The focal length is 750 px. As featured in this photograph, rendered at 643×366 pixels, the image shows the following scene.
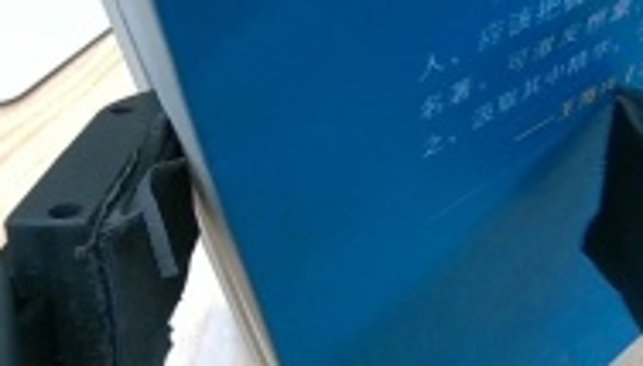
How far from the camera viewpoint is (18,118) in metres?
0.248

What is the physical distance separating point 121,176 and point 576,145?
0.185ft

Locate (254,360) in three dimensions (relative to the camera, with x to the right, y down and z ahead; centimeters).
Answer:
(-1.6, 4.2, 17.8)

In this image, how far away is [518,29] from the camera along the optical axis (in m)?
0.077

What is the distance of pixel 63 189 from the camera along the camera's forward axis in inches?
3.06

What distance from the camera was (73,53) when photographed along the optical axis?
265mm

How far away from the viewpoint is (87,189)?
77 mm

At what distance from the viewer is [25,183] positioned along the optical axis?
22.8 cm

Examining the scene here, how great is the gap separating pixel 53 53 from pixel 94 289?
21.5 cm

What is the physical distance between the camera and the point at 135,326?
80 mm

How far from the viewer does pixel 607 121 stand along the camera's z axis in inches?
3.80

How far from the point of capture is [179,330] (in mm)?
187

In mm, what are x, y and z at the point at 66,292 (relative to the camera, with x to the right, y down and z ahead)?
(-25, 11, 73)

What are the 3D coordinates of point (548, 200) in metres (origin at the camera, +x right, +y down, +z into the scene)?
(0.030, 0.002, 0.098)

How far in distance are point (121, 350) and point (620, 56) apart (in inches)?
2.63
